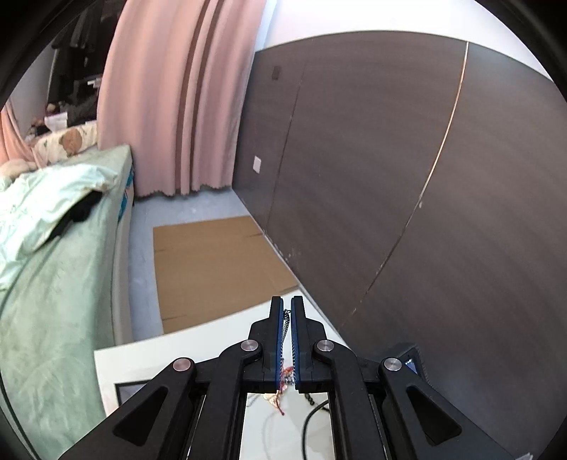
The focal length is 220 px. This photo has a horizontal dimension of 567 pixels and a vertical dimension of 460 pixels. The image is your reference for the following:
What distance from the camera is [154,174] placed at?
128.2 cm

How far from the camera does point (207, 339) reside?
333mm

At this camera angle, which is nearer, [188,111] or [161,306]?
[161,306]

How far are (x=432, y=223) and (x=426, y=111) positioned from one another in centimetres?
32.0

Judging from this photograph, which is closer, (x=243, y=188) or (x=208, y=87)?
(x=208, y=87)

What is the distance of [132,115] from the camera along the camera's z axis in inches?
37.51

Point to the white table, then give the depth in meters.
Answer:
(142, 357), 0.266 meters

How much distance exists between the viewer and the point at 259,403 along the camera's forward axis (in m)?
0.27

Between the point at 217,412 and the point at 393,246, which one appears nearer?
the point at 217,412

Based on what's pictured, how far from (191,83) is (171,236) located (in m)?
0.98

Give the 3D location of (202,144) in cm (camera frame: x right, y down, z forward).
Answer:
(-57.5, -71.2, 132.8)

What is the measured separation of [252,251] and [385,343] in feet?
2.73

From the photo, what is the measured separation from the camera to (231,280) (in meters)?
1.02

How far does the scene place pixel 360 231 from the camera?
0.72 meters

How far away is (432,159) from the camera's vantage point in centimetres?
45.4

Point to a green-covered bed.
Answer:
(43, 265)

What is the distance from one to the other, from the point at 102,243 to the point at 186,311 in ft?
1.55

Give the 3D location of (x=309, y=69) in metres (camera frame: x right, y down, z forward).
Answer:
(0.110, -0.813, 0.759)

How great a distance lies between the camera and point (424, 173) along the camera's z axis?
48.6 cm

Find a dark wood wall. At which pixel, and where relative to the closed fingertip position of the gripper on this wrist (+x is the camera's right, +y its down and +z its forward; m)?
[390, 177], offset (0.320, -0.244, 0.456)

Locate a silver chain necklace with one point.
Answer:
[286, 323]
